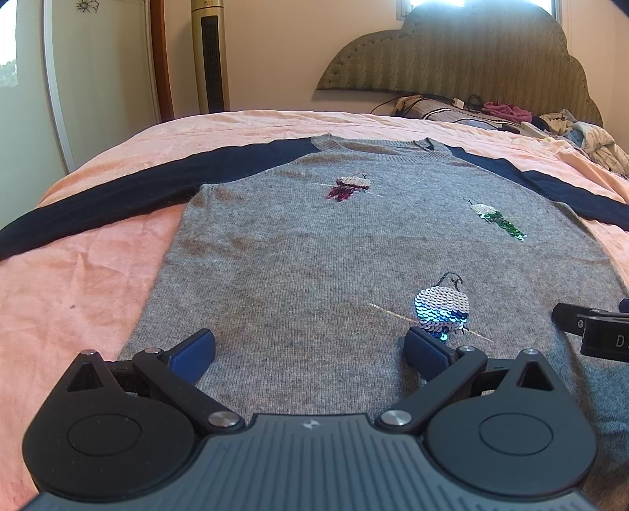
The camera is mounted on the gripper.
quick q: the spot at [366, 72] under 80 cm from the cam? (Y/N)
N
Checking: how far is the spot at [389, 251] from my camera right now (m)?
0.200 m
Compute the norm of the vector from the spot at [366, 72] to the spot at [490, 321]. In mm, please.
1333 mm
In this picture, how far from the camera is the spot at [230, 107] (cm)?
121.4 cm
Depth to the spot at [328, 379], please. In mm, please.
126 mm
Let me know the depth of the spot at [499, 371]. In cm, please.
7.7 cm
